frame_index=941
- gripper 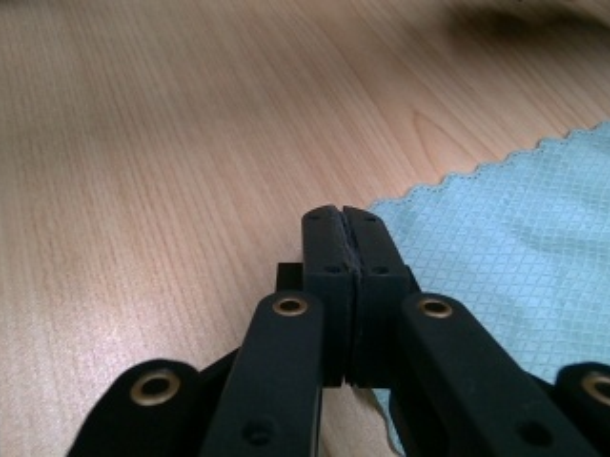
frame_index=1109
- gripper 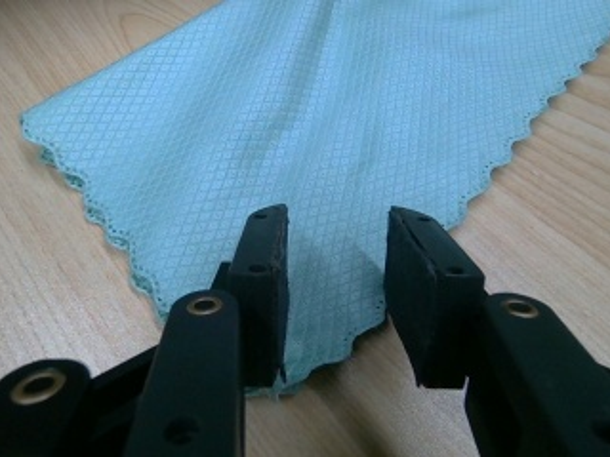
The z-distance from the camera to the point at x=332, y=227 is 4.3 in.
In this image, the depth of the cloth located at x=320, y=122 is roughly 5.5 in.
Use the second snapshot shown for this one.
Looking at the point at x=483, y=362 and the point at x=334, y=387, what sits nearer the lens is the point at x=483, y=362.
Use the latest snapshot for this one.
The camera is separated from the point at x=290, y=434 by 3.7 in.
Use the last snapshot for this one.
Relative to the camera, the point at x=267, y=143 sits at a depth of 5.3 in.
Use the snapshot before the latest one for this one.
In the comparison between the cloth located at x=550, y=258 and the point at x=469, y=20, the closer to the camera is the cloth located at x=550, y=258.
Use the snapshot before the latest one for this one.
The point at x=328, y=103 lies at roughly 5.8 in from the camera.
